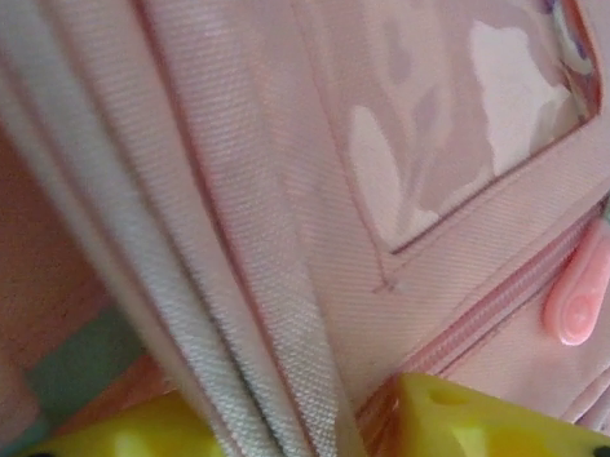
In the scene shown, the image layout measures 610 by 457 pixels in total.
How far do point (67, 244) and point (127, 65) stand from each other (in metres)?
0.030

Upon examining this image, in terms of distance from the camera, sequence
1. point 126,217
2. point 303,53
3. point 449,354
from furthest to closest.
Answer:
1. point 449,354
2. point 303,53
3. point 126,217

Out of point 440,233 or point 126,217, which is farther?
point 440,233

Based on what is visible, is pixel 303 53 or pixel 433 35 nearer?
pixel 303 53

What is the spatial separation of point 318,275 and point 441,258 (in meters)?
0.037

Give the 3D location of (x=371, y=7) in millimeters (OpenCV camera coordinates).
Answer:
(14, -47, 105)

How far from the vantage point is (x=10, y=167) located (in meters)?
0.070

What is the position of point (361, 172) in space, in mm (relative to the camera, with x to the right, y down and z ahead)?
(11, -11, 101)

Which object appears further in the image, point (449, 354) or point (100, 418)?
point (449, 354)

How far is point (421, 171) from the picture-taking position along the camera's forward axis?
0.114 metres

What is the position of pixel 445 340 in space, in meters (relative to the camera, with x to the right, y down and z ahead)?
(0.031, 0.024, 0.112)

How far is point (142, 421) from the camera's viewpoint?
0.236 ft

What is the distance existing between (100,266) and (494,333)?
0.316ft

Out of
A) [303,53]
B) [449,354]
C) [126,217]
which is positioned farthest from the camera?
[449,354]

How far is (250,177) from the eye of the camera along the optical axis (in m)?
0.072

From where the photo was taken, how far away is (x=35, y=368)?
76 millimetres

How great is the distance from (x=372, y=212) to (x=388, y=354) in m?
0.028

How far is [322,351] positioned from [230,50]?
0.046 meters

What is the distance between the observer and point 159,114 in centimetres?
6.4

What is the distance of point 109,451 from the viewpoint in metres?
0.066

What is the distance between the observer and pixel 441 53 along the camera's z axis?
0.387ft

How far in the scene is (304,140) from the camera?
3.40 inches

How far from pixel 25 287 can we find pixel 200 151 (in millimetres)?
33
